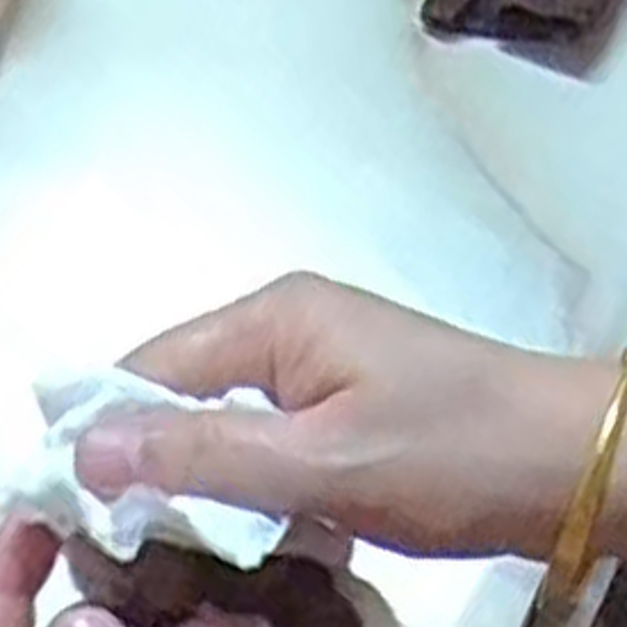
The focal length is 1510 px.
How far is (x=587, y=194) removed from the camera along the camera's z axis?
1.789 ft

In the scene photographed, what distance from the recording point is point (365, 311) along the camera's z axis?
35.1cm

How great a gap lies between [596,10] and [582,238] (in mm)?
88

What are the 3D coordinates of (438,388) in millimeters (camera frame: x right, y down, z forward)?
(28, 17, 332)

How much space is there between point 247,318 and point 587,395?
0.08 metres

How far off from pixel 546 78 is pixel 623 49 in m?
0.03

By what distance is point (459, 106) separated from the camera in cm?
56.3

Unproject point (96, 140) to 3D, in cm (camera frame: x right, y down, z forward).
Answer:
(-8.1, -6.5, 58.3)

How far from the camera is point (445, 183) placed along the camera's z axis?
553mm

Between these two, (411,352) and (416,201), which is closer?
(411,352)

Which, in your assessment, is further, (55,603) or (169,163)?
(169,163)

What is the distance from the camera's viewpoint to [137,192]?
0.57 meters

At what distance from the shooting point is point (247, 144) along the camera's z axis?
57.3 cm

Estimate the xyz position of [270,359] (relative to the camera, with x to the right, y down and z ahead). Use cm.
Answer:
(-1.0, 1.0, 34.6)

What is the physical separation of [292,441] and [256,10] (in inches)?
11.95

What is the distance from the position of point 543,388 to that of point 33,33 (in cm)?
32.8

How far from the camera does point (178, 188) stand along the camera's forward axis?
572 millimetres

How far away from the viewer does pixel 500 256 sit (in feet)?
1.79

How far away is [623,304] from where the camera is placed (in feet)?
1.74

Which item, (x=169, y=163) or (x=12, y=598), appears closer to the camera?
(x=12, y=598)

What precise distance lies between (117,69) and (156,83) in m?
0.02
